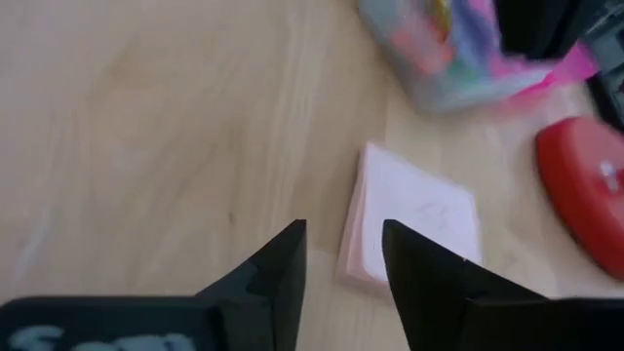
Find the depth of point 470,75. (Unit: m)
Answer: about 0.202 m
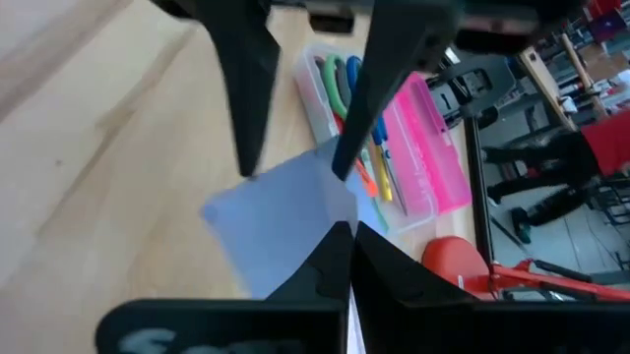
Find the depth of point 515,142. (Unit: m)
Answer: about 3.216 m
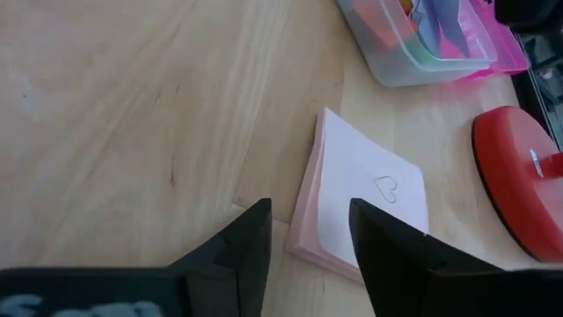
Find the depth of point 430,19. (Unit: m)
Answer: about 0.190 m
